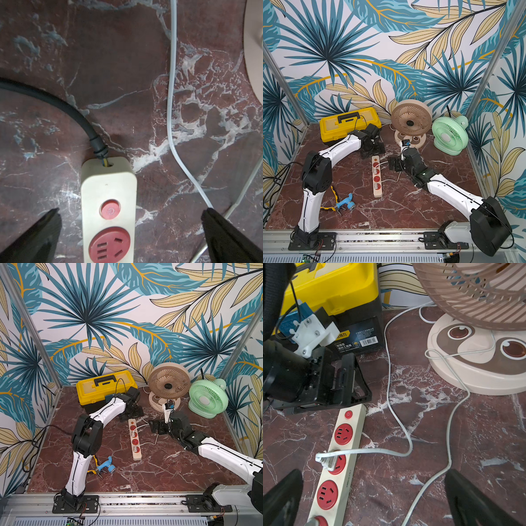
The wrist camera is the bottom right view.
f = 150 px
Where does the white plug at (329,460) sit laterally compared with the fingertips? left: 72 millimeters
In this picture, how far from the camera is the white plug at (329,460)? roughly 235 millimeters
